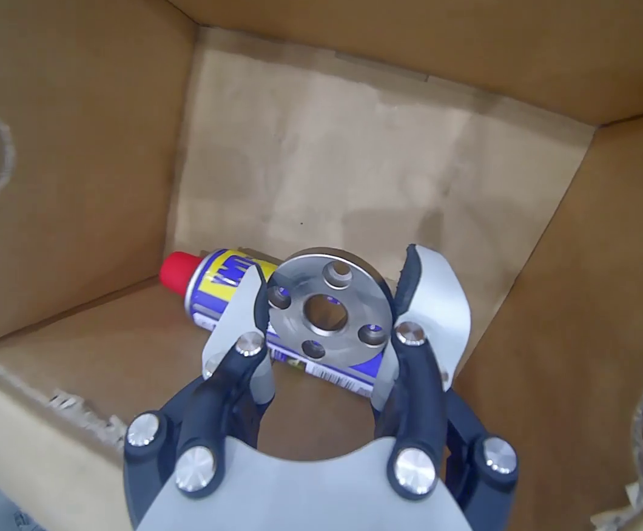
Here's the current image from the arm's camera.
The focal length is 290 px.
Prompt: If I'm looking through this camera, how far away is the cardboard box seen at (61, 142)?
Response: I'd say 15.4 cm.

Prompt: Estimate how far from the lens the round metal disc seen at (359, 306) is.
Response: The round metal disc seen at (359, 306) sits about 11.7 cm away.

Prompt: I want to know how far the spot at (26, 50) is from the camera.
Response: Maybe 12.1 cm.

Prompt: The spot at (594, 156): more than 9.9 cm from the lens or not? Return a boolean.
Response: true

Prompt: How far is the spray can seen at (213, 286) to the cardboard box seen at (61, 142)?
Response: Roughly 11.9 cm in a straight line.

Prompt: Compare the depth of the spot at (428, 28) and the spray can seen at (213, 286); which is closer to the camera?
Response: Closer: the spot at (428, 28)

